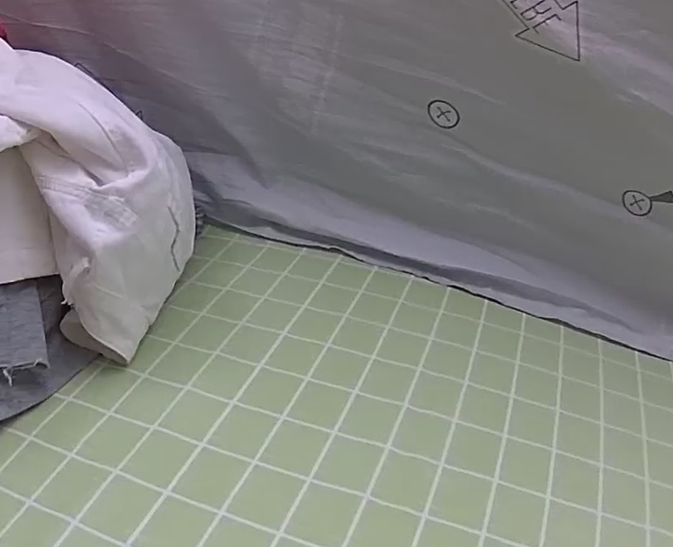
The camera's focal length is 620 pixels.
quick check: the green grid tablecloth @ (299,434) or the spot at pixel (226,15) closer to cam? Use a full sentence.

Depth-wise, of the green grid tablecloth @ (299,434) and the spot at pixel (226,15), the nearer is the green grid tablecloth @ (299,434).

From where the camera is, is the spot at pixel (600,98) the more distant one compared to the spot at pixel (309,12)? Return a boolean.

false

For the spot at pixel (374,468) and the grey carrot-print sheet @ (465,85), which is farther from the camera? Use a full sentence.

From the camera's viewpoint, the farther of the spot at pixel (374,468) and the grey carrot-print sheet @ (465,85) is the grey carrot-print sheet @ (465,85).

Need depth of the spot at pixel (238,274) from the camera. Give it in mm. Use a full sentence.

From the viewpoint of this photo, the spot at pixel (238,274) is 578 mm away.

